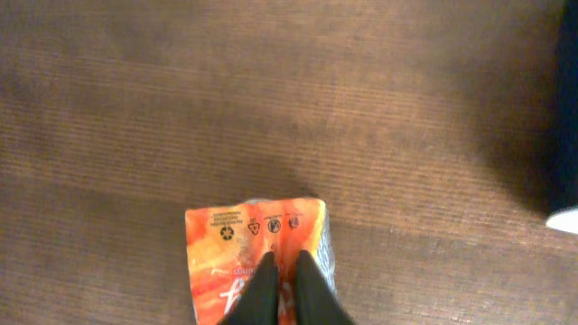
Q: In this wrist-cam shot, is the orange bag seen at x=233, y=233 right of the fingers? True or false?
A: false
